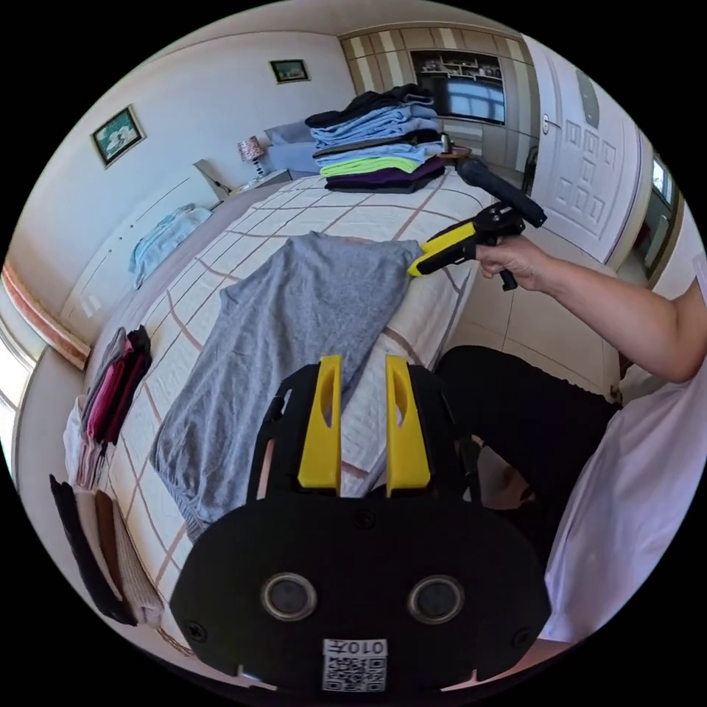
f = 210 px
Of the spot at pixel column 213, row 295 and the spot at pixel column 288, row 361, the camera is closer to the spot at pixel column 288, row 361.
Of the spot at pixel column 276, row 300 and the spot at pixel column 213, row 276, the shallower in depth is the spot at pixel column 276, row 300.
distance from the spot at pixel column 501, row 392 to the spot at pixel column 233, row 281 is roughly 60.9cm
From the look of it, the spot at pixel column 200, row 504 is 18.1cm from the camera.
The spot at pixel column 233, row 281 appears at a camera distance of 44.7cm.
